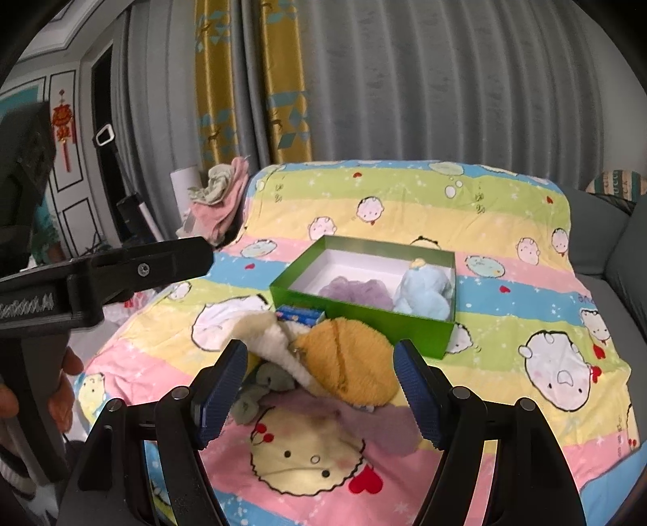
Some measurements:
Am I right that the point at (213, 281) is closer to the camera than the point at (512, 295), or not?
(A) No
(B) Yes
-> (A)
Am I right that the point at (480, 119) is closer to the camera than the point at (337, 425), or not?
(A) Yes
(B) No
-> (B)
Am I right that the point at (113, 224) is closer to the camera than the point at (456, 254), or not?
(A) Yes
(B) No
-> (B)
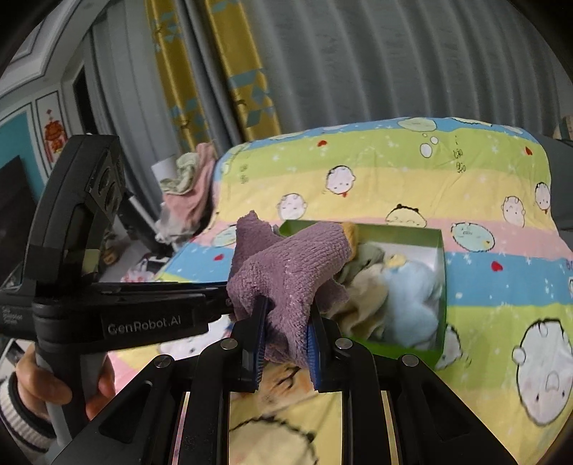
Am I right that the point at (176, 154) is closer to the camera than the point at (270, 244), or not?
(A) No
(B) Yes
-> (A)
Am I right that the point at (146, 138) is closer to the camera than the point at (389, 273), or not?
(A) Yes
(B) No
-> (B)
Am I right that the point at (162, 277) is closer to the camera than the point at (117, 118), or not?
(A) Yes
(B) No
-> (A)
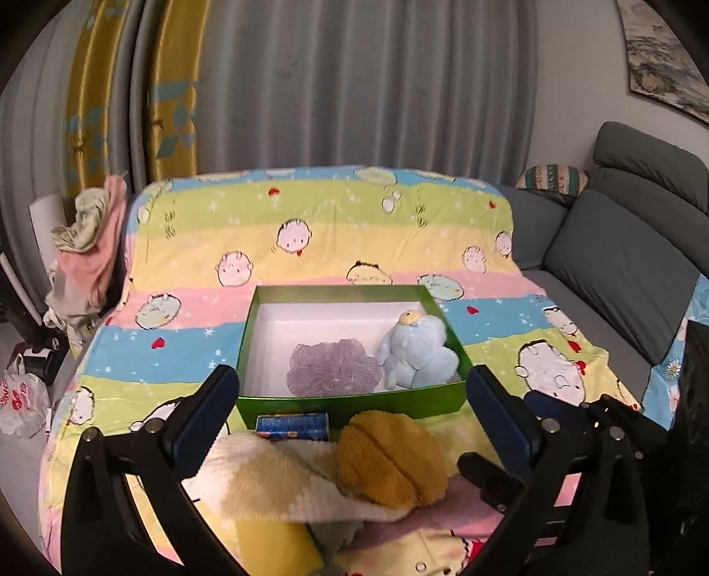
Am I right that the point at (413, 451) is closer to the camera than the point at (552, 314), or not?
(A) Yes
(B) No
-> (A)
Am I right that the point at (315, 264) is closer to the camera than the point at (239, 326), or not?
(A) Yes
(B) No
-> (B)
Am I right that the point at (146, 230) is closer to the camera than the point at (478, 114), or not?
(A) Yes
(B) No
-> (A)
